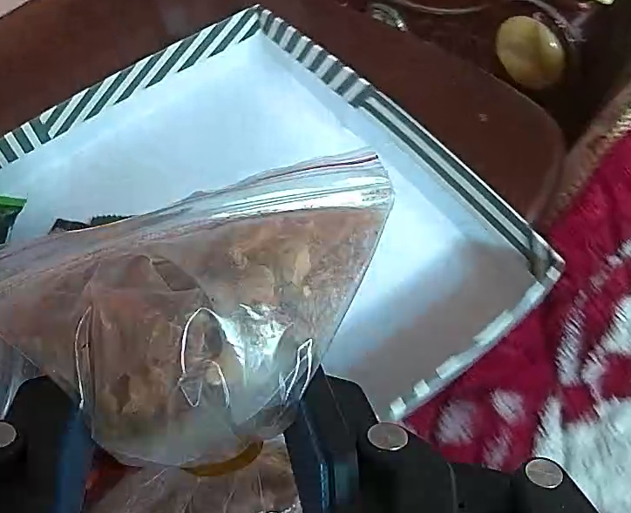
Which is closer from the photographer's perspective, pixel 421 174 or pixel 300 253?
pixel 300 253

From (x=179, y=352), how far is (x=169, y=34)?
31.0 cm

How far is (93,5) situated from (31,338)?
371 mm

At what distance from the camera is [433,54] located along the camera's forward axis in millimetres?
311

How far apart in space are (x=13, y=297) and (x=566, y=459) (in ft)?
0.72

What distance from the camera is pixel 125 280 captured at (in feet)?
0.32

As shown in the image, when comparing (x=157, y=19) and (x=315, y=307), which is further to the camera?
(x=157, y=19)

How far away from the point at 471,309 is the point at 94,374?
172 mm

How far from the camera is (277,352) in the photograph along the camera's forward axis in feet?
0.32

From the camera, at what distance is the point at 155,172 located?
0.885 ft

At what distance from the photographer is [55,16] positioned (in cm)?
36.5

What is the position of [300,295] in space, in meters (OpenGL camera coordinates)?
(-0.003, -0.007, -0.102)

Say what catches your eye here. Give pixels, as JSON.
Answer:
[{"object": "clear bag", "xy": [195, 303]}]

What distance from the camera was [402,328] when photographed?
22.4 cm

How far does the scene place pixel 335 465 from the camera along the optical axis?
8.0cm

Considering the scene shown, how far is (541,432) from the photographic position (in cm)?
21.4

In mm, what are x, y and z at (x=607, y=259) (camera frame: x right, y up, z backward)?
(156, -5, -254)

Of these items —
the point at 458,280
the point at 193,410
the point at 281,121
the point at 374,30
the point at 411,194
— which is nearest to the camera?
the point at 193,410
